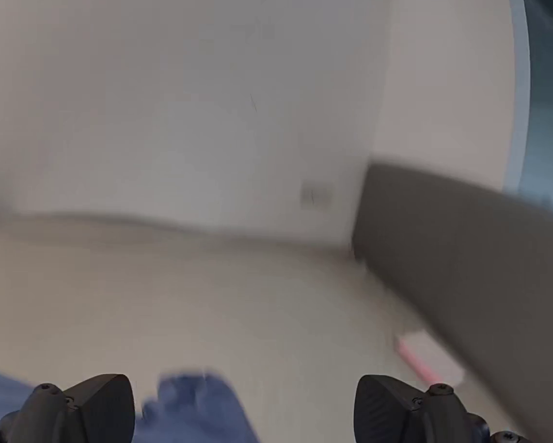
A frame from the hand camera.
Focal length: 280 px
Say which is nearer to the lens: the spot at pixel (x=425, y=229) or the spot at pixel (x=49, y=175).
the spot at pixel (x=425, y=229)
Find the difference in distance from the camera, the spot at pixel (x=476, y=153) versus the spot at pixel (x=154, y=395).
approx. 15.0 in
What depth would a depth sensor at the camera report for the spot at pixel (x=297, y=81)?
approx. 50.6 in
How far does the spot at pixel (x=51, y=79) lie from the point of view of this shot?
approx. 39.1 in
